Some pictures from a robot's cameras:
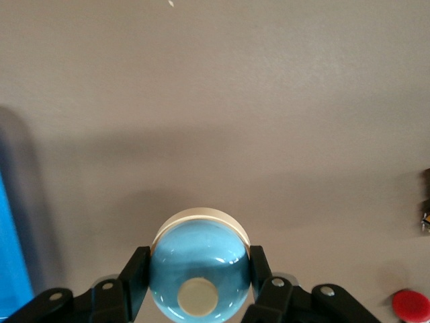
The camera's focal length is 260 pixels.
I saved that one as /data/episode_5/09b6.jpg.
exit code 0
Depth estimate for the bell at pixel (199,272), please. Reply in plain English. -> 5.0 inches.
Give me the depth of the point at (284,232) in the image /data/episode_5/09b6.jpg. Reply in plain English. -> 11.3 inches from the camera.
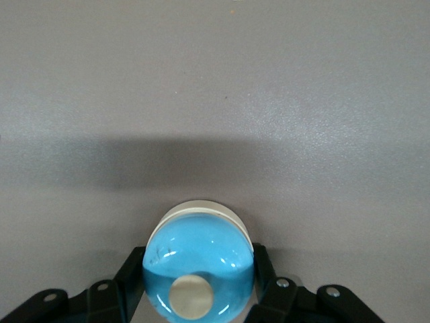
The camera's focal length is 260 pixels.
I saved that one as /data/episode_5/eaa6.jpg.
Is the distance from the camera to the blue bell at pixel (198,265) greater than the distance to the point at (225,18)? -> No.
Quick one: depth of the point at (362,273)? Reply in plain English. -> Roughly 5.8 inches.
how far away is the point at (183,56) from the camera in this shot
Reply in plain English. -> Estimated at 5.8 inches.
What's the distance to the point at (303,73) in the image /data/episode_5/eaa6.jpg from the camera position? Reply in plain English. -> Estimated at 5.7 inches.
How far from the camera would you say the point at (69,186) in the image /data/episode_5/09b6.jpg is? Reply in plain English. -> Depth: 10.6 inches.
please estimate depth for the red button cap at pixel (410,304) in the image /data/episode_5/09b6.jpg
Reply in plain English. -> Roughly 11.5 inches.
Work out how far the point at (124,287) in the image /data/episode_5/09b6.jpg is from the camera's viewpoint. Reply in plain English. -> Its depth is about 4.6 inches.
